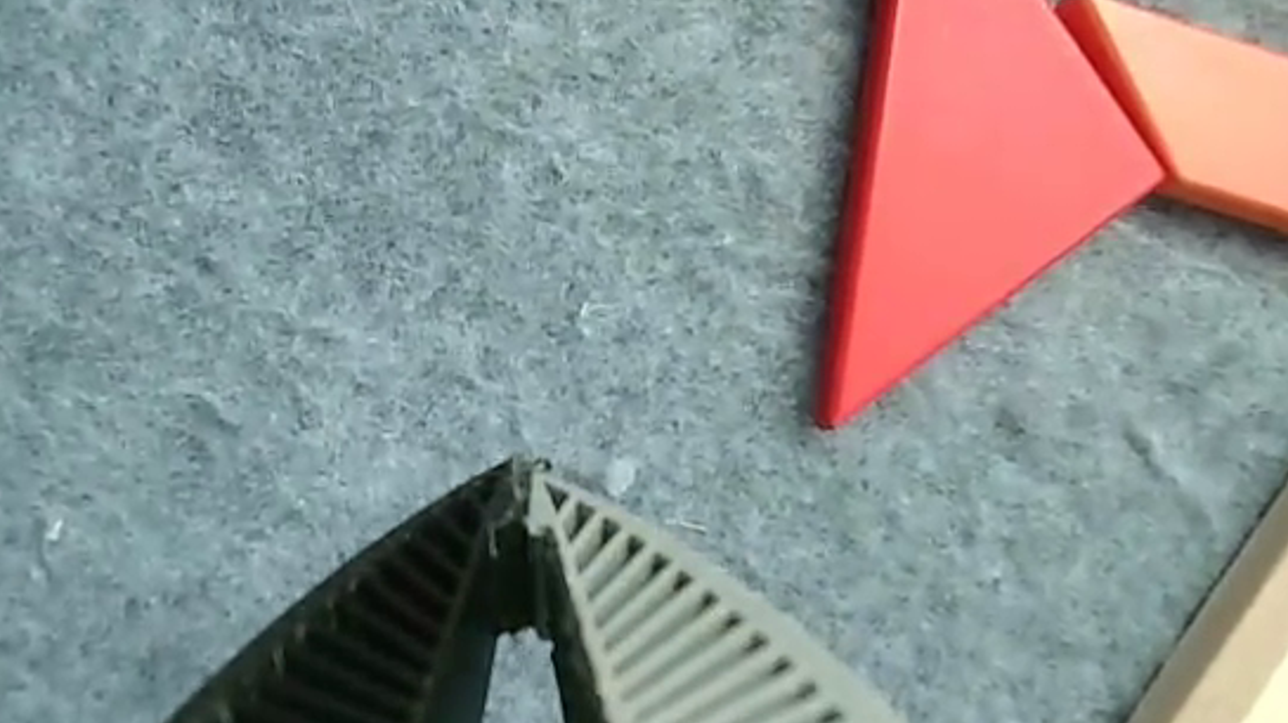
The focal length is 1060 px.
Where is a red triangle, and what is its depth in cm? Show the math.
Pixel: (1000, 152)
Edges: (862, 125), (1159, 168)
Apparent size = √((1159 - 862)² + (168 - 125)²) = 300 px
Actual size ≈ 4.7 cm
Distance from the camera = focal length · actual size / apparent size = 1060 · 4.7 / 300 = 16.6 cm
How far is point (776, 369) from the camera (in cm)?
16.7
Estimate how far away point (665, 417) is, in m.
0.165
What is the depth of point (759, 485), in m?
0.166
